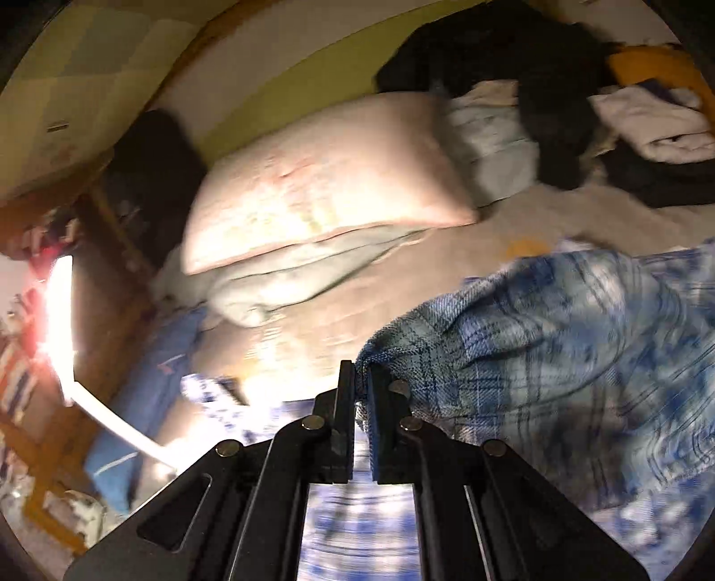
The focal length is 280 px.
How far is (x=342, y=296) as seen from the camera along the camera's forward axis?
525 millimetres

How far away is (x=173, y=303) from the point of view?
0.86 m

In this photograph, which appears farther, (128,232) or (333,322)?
(128,232)

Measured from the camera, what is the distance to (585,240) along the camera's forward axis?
27.7cm

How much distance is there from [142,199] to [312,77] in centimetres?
73.7

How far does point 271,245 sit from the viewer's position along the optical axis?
562 millimetres

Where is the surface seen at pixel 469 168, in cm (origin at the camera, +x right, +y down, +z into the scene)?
(24.4, -28.1, 51.3)

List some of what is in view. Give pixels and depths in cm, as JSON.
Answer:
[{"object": "pink pillow", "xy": [322, 191], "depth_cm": 49.3}]

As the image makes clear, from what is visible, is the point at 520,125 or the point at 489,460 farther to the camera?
the point at 520,125

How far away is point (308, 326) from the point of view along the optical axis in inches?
20.12

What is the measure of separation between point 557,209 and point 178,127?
45.84 inches

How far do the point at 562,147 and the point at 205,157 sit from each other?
1.08 m

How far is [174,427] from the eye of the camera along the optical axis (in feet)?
1.55

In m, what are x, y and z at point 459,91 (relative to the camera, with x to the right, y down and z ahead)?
(0.261, -0.527, 0.520)

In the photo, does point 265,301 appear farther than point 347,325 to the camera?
Yes

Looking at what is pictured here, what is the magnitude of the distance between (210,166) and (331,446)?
1.08 metres

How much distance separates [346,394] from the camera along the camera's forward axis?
89mm

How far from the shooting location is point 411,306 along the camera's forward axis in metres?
0.40
